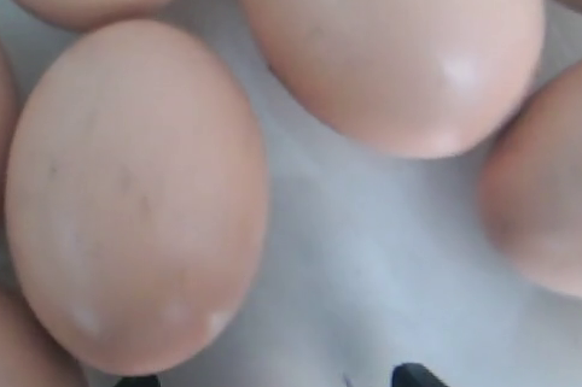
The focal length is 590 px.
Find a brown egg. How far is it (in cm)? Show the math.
Pixel: (137, 198)
Edge pixels: (137, 21), (137, 374)
Span in pixels = 374 − 21 = 353 px
Real span ≈ 5.4 cm
Distance from the camera = focal length × real span / span in pixels = 590 × 5.4 / 353 = 9.0 cm
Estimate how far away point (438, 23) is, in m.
0.080
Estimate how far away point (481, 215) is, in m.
0.102
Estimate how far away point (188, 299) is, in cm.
8.2
